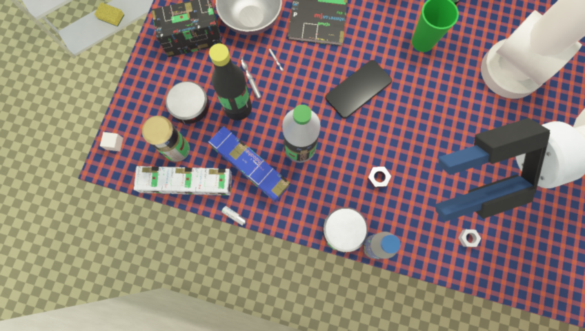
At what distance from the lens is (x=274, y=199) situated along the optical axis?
77.5cm

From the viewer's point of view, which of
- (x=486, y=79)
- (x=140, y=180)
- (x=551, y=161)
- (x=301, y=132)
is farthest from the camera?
(x=486, y=79)

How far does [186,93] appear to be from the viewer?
826 mm

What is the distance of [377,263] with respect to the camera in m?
0.78

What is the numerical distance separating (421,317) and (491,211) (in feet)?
4.28

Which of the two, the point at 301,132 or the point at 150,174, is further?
the point at 150,174

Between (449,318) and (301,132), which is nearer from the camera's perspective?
(301,132)

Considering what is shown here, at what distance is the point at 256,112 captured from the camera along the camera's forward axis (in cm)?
85.4

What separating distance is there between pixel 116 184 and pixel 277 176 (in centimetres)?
33.2

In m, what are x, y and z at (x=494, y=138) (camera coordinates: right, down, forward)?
(0.217, -0.029, 0.430)

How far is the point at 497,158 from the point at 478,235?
40.5 centimetres

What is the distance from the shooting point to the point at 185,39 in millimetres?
836

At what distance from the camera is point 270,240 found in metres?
1.69

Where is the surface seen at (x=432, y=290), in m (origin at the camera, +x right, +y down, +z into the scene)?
(0.574, 0.512, 1.639)

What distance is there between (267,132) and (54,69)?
59.69 inches

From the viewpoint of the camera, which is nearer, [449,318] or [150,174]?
[150,174]

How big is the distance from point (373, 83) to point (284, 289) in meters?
1.05

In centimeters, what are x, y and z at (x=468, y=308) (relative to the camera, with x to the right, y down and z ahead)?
(71.1, 58.0, 162.3)

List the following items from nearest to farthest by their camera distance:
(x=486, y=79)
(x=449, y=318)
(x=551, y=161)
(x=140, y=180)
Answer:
(x=551, y=161)
(x=140, y=180)
(x=486, y=79)
(x=449, y=318)

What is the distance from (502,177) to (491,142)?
0.46 meters

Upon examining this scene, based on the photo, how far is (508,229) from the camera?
2.614 ft

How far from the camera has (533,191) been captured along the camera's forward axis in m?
0.47

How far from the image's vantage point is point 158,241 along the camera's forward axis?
1.68 meters
